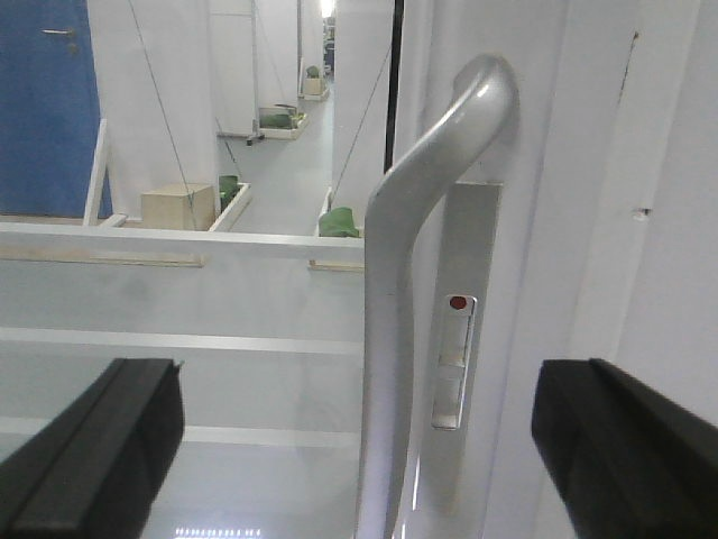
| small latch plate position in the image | 453,359 |
